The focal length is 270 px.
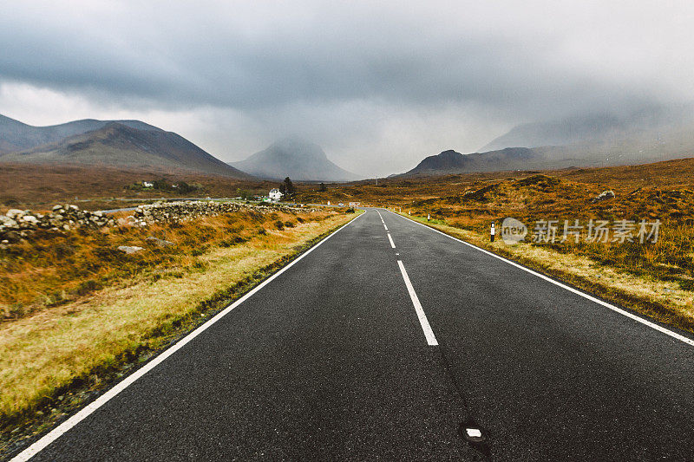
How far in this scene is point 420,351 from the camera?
3.79m

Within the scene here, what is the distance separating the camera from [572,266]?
8.91 meters

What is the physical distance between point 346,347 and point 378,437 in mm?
1595

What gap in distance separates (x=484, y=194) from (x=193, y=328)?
5499 cm

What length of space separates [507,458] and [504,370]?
53.4 inches

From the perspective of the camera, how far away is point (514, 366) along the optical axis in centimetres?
343

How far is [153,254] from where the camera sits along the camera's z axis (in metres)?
9.47

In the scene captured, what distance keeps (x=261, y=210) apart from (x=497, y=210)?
33.7 meters

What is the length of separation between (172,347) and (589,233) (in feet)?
60.1

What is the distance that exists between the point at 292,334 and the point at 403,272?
4.50 m

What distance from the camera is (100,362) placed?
143 inches

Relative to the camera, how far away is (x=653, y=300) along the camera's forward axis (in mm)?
5715

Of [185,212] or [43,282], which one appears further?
[185,212]

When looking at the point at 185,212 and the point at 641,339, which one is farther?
the point at 185,212

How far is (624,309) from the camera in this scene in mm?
5414

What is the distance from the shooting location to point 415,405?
9.11 ft

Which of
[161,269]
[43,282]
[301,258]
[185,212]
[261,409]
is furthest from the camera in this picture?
[185,212]

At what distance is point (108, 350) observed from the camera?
3.93 m

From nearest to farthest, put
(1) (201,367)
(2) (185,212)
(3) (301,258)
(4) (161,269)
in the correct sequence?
(1) (201,367) → (4) (161,269) → (3) (301,258) → (2) (185,212)

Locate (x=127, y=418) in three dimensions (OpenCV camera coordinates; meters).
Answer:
(-2.17, 1.85, 2.69)

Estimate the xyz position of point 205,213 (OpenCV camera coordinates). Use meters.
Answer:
(-9.49, -1.16, 18.20)

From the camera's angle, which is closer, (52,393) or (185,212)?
(52,393)

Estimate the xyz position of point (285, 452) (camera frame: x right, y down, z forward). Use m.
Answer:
(-0.51, 1.83, 2.25)
